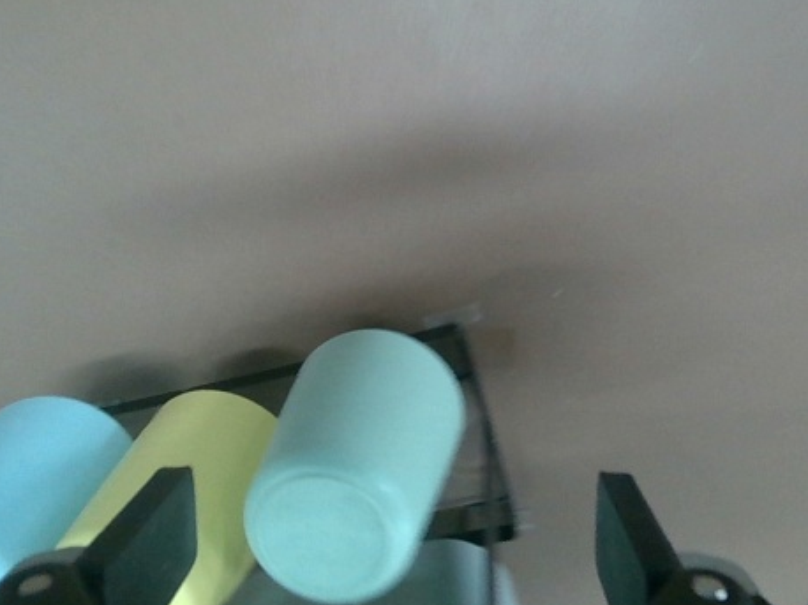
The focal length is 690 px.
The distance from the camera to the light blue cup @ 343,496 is 22.0cm.
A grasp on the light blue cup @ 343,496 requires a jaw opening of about 6.1cm.
